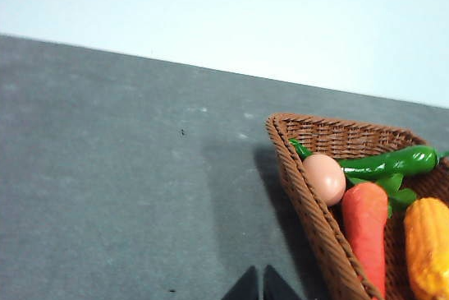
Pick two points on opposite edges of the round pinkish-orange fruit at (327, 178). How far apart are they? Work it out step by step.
True size ≈ 5.3 cm
Edge pixels: (312, 154), (340, 199)
Size in pixels = √((340 - 312)² + (199 - 154)²) = 53 px
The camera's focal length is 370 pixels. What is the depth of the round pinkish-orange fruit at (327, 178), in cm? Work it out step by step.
Depth = focal length × true size / size in pixels = 370 × 5.3 / 53 = 37.0 cm
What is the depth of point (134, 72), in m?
0.609
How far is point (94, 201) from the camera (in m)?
0.327
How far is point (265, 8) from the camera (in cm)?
65.8
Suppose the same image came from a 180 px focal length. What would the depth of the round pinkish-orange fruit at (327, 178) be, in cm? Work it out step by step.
Depth = focal length × true size / size in pixels = 180 × 5.3 / 53 = 18.0 cm
